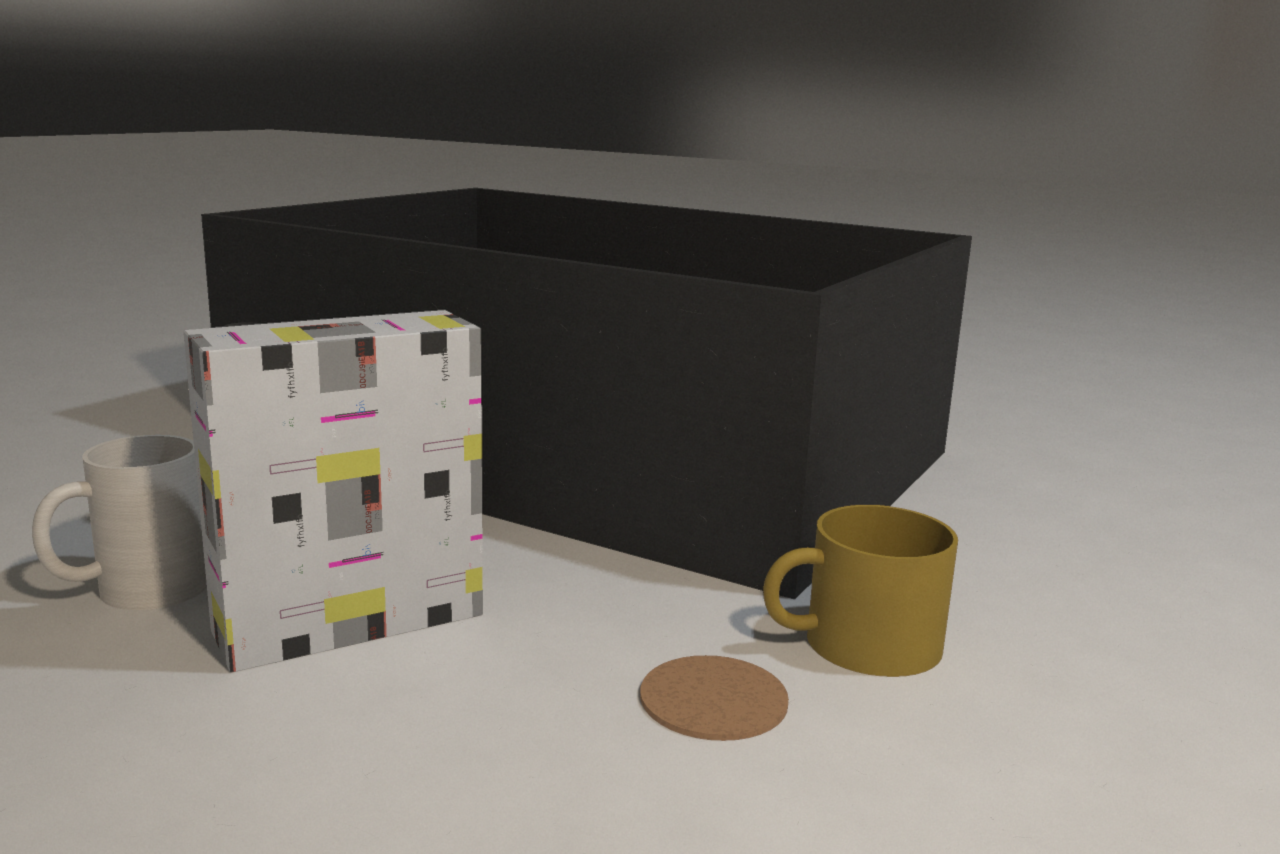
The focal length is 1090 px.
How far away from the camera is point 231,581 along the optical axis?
0.64 metres

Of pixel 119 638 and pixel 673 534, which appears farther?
pixel 673 534

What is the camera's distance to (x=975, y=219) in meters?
3.22

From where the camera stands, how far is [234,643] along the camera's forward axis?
25.70 inches

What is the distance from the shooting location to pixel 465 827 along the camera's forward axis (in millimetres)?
530

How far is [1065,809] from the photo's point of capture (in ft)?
1.84

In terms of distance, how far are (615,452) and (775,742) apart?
285 millimetres

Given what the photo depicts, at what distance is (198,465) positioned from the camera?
0.66 metres

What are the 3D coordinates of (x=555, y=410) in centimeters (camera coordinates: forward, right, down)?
(84.5, -6.6, -1.3)

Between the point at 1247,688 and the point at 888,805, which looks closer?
the point at 888,805

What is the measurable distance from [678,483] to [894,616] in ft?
0.66

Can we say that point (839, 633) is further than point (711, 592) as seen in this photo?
No

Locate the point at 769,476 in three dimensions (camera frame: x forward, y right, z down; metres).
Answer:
(0.765, 0.091, 0.035)

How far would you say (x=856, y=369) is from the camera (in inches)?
31.75

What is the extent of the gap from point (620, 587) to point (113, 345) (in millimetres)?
940

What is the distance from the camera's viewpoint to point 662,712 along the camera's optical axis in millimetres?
626

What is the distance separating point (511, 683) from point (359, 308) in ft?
1.32
